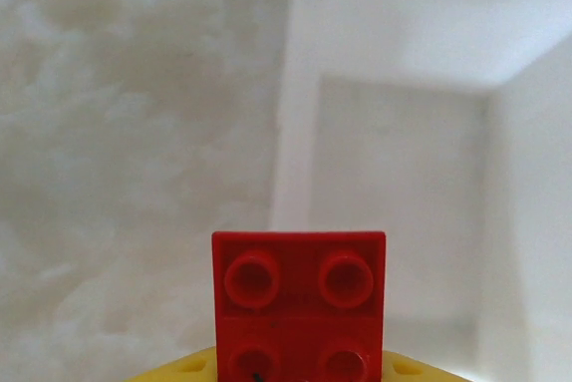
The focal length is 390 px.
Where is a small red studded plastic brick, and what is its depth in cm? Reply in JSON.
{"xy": [299, 294], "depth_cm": 7.3}
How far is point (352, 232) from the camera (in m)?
0.073
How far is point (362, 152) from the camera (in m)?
0.200
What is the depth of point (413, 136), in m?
0.201
